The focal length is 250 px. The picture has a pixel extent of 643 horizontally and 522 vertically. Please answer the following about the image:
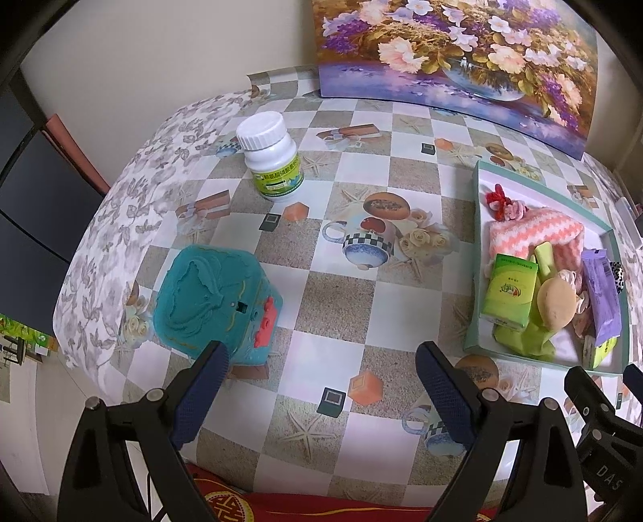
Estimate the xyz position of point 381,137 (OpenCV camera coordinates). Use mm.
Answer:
(91, -205, 318)

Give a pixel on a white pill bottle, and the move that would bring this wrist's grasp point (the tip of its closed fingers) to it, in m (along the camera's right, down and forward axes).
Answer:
(271, 157), offset (-0.048, -0.153, 0.093)

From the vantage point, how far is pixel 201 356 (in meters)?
0.092

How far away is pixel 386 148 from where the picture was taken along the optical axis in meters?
0.306

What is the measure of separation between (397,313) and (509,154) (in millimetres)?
340

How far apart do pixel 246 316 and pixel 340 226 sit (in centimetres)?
15.3

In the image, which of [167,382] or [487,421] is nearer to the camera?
[487,421]

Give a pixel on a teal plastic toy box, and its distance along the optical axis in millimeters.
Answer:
(213,305), 149 millimeters

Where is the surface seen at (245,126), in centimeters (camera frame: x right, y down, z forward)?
(-7.6, -15.1, 20.9)

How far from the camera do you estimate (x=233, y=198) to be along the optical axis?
0.307 metres

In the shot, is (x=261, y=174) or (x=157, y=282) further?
(x=157, y=282)

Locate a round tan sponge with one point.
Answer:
[557, 303]

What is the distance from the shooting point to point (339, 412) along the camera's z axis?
19.0cm

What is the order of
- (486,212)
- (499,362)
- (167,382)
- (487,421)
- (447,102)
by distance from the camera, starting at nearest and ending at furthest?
(487,421)
(499,362)
(167,382)
(486,212)
(447,102)

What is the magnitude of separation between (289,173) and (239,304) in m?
0.163

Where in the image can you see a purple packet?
(601,297)

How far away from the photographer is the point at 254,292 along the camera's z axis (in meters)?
0.159

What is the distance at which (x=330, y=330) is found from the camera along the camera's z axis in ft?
0.725

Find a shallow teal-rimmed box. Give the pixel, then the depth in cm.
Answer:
(478, 257), 19.8 cm

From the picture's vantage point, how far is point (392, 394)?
19.0cm

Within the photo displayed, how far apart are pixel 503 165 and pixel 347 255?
0.292 m

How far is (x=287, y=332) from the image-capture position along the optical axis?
226 millimetres

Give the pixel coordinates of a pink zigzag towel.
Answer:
(539, 231)
